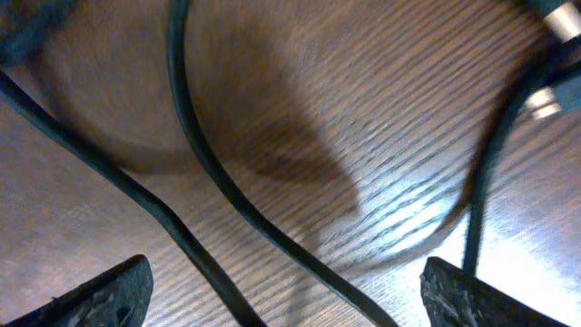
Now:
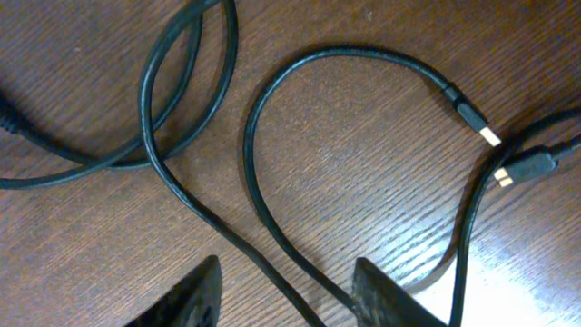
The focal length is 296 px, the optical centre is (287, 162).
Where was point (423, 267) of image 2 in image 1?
[415, 235]
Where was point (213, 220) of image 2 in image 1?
[98, 164]
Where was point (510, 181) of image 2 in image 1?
[555, 108]
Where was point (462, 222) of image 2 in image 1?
[476, 171]
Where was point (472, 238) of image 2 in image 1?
[488, 195]
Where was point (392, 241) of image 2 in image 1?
[373, 198]
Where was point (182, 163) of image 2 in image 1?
[41, 74]
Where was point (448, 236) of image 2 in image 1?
[453, 192]
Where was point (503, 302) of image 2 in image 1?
[518, 281]
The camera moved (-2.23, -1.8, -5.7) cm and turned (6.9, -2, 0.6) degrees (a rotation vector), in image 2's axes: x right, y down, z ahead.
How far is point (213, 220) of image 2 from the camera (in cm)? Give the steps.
In image 1: (98, 164)
Lens distortion: small
Corrected for the turn = (98, 164) rotated by (-6.9, 2, -0.6) degrees = (111, 201)
Shift in x = 111 - 213 = -102 px
Pixels from centre = 111 - 287 = -176 px
Depth = (focal length · move right - pixels from centre · move ahead) / shift = (296 · (-2.23) - (-176) · (-5.7)) / (-102) = (-660.08 - 1003.2) / (-102) = -1663.28 / (-102) = 16.3 cm
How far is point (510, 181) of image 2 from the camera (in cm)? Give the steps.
In image 1: (555, 108)
Lens distortion: small
Corrected for the turn = (555, 108) rotated by (-6.9, 2, -0.6) degrees = (570, 140)
Shift in x = 570 - 510 = 60 px
Pixels from centre = 570 - 287 = 283 px
Depth = (focal length · move right - pixels from centre · move ahead) / shift = (296 · (-2.23) - 283 · (-5.7)) / 60 = (-660.08 - (-1613.1)) / 60 = 953.02 / 60 = 15.9 cm
